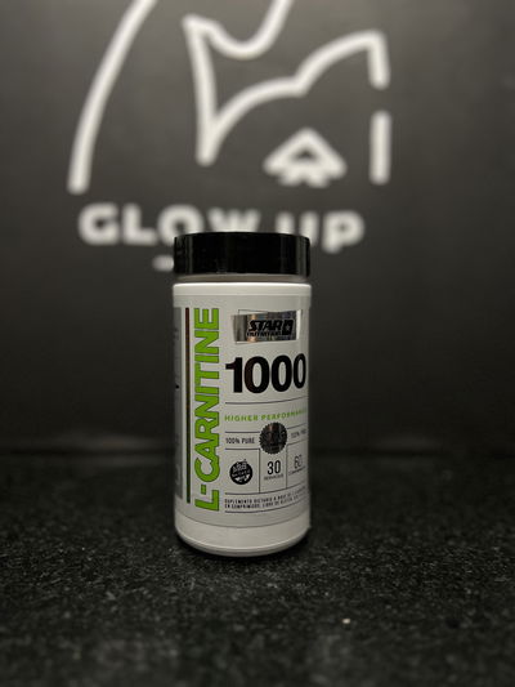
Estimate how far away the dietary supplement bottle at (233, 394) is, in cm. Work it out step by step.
Opposite edges: (241, 231), (241, 557)
Actual span ≈ 15.6 cm
Span in the image = 557 - 231 = 326 px
Focal length ≈ 520 px
Depth = focal length · actual span / span in the image = 520 · 15.6 / 326 = 24.9 cm
